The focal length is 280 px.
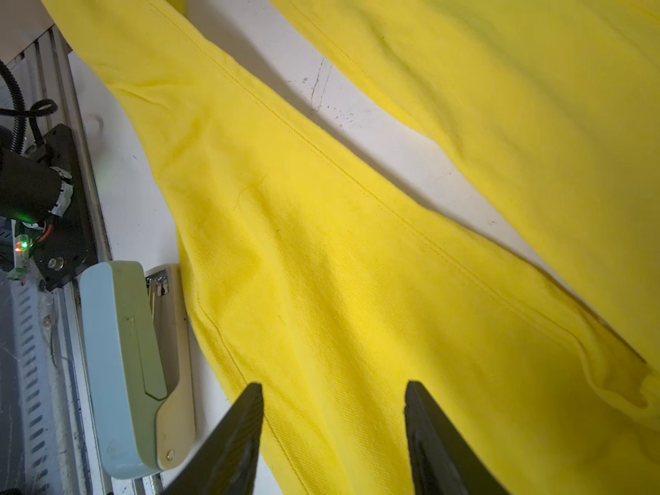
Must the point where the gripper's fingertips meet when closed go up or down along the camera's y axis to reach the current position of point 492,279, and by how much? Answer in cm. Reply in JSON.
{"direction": "up", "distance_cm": 2.9}

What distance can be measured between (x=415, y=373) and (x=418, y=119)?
0.574 ft

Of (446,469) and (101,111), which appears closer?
(446,469)

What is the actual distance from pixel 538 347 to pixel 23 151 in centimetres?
60.0

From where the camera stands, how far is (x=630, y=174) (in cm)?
17.7

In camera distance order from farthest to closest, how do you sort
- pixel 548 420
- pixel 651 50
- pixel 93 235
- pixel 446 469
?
pixel 93 235
pixel 651 50
pixel 548 420
pixel 446 469

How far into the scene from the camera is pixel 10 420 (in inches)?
10.94

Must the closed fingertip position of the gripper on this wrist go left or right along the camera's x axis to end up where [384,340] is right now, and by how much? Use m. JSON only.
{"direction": "right", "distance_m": 0.038}

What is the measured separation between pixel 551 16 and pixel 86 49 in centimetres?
45.1

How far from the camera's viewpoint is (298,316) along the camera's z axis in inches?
7.93

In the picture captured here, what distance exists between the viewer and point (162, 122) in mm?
280

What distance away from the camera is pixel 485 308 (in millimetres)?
181

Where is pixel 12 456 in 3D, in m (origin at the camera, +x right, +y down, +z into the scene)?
(-0.299, 0.183, 0.268)

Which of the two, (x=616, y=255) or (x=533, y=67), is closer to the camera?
(x=616, y=255)

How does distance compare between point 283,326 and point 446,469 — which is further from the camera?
point 283,326

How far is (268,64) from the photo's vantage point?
286 mm

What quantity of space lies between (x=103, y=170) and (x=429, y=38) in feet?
1.243

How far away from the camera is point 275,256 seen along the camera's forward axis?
216 mm

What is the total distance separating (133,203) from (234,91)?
0.537 ft

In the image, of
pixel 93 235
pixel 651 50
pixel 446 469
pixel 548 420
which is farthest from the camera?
pixel 93 235

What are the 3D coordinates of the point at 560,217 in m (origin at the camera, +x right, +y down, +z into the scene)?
(0.149, -0.018, 0.178)

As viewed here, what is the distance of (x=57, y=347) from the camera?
0.283 metres

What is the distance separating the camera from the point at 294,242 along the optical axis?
21.9 centimetres

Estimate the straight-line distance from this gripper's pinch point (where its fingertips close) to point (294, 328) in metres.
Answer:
0.109

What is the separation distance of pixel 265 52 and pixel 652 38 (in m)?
0.319

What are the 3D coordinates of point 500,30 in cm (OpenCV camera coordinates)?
(14.0, -16.7, 22.2)

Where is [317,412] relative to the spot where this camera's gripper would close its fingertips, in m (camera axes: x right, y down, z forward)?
(-0.008, 0.060, 0.101)
